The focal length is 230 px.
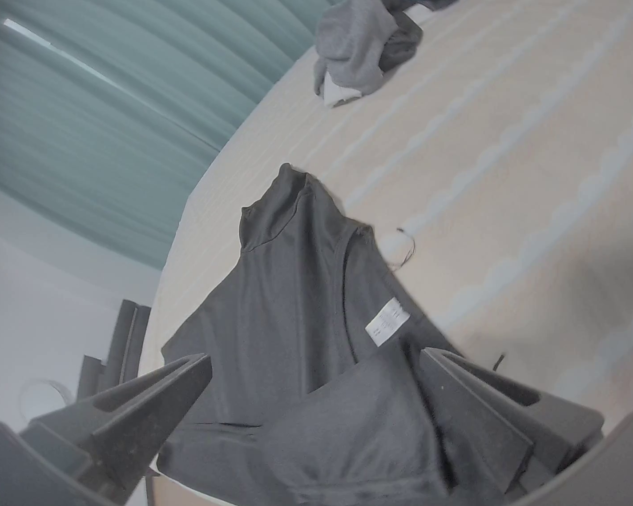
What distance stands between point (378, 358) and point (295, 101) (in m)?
0.68

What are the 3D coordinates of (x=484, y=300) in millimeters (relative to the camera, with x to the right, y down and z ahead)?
(104, 30, 123)

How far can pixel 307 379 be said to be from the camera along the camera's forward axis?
0.18 m

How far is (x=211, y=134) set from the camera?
1355 millimetres

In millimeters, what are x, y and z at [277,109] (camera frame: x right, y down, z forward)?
(-130, -489, 693)

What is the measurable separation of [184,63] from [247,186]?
48.15 inches

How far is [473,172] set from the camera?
156 millimetres

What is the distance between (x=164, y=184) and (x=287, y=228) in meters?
1.79

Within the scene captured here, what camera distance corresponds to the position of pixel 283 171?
354mm

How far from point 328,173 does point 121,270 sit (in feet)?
8.57

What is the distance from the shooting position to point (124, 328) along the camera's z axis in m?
1.67

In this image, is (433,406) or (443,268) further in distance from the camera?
(443,268)

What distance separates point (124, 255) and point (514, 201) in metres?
2.89

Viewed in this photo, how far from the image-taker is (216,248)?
1.715 ft

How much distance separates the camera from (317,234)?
0.815 ft

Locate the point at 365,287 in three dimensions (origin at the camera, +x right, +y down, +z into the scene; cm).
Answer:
(4.0, 2.8, 18.4)

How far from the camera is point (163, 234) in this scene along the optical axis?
6.421 feet

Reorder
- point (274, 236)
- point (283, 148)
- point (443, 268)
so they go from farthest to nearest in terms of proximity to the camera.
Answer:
point (283, 148) → point (274, 236) → point (443, 268)

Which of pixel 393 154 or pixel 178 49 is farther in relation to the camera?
pixel 178 49

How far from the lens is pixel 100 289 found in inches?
65.74

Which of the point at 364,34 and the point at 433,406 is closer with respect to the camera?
the point at 433,406

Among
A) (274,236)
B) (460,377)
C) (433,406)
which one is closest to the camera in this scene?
(460,377)

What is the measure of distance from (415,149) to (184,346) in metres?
0.55
